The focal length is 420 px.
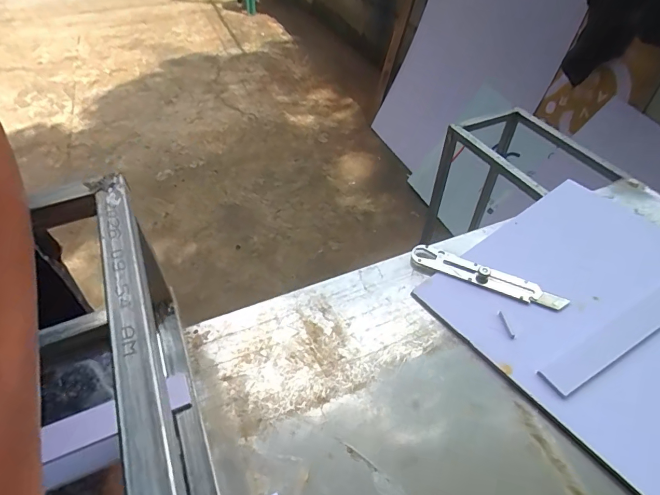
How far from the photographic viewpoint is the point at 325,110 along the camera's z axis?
2056mm

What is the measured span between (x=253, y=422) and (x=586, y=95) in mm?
1238

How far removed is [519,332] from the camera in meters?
0.380

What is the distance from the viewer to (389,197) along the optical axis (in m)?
1.641

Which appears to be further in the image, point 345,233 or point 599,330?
point 345,233

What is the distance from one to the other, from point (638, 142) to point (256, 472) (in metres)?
1.186

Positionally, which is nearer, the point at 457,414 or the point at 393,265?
the point at 457,414

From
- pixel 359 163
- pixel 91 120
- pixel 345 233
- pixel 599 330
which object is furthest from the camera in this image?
pixel 91 120

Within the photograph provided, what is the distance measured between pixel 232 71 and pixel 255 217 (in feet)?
3.475

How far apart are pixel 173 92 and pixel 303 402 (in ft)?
7.092

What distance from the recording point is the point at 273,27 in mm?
2590

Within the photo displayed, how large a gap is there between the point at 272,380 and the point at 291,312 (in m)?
0.071

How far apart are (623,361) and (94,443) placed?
17.24 inches

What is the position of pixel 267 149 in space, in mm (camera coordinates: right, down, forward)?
(-276, -439, 1860)

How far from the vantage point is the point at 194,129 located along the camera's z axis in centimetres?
198.4

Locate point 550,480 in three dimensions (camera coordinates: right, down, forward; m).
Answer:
(0.164, 0.173, 0.304)

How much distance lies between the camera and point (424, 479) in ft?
1.026

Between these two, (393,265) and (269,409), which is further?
(393,265)

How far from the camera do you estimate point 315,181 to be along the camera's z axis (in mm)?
1708

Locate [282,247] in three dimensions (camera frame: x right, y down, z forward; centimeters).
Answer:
(-17.4, -0.1, 151.7)

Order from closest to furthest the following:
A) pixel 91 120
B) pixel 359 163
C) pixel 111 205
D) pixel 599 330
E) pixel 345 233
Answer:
pixel 111 205 < pixel 599 330 < pixel 345 233 < pixel 359 163 < pixel 91 120

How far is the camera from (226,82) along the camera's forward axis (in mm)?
2211

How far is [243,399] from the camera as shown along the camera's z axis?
14.07 inches
